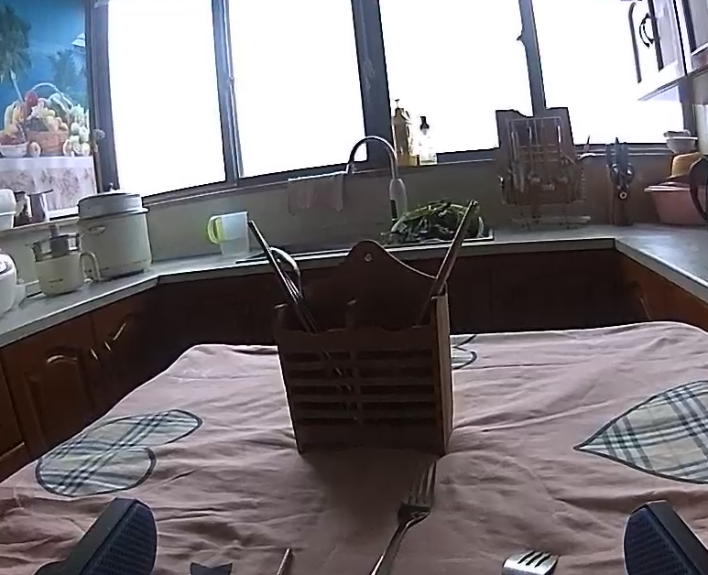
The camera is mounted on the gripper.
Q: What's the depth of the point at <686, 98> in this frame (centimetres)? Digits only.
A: 192.9
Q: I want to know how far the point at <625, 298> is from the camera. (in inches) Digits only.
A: 53.0
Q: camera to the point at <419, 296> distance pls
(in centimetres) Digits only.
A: 51.4
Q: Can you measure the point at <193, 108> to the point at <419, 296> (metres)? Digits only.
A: 2.273
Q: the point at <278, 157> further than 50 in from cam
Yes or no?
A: yes
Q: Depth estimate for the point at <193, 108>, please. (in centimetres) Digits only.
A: 246.3
